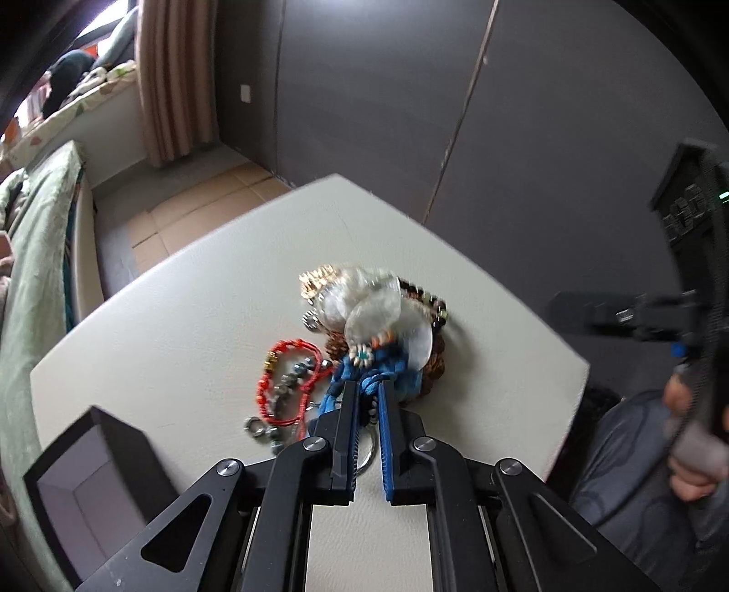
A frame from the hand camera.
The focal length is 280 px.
Compute the depth of the surface at (333, 133) in camera coordinates.
Answer: Close to 73.1 cm.
the surface at (339, 426) further from lens than the white table at (192, 292)
Answer: No
I'd like the distance from the camera to the surface at (170, 202).
Answer: I'd estimate 93.5 cm.
whats closer to the camera the surface at (325, 135) or the surface at (594, 355)
Answer: I'd say the surface at (594, 355).
Where along the depth axis is the surface at (447, 384), counting from the camera?
Answer: It's 19.2 cm away.
Please give distance of the white table at (192, 292) from the surface at (594, 355).
Answer: Roughly 79.1 cm.
